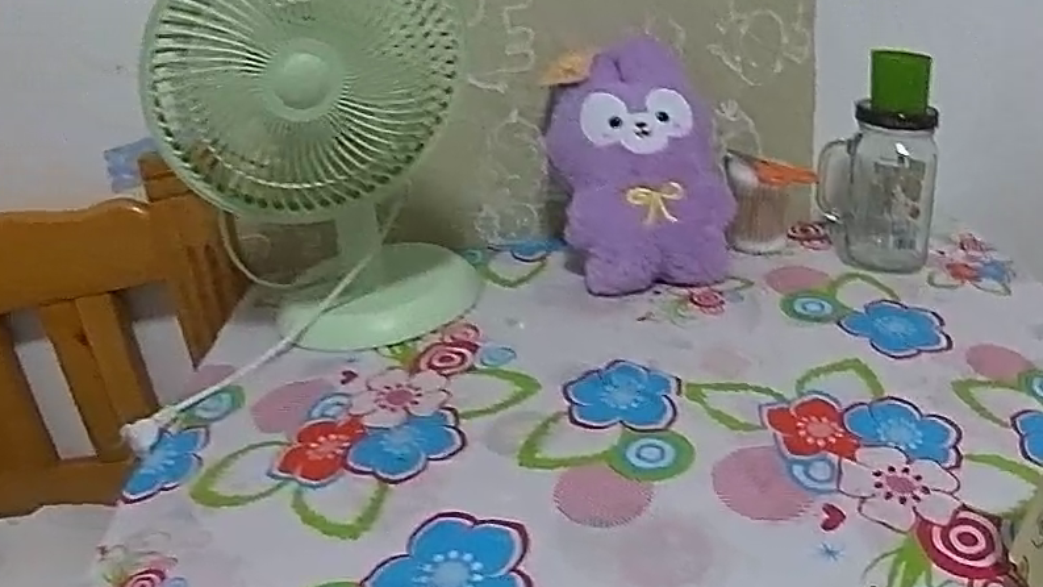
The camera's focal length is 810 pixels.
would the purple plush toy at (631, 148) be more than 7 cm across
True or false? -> True
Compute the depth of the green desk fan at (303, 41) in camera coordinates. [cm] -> Around 42.8 cm.
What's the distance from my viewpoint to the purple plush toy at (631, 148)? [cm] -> Looks like 61.9 cm.
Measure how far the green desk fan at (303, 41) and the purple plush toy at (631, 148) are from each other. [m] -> ~0.277 m
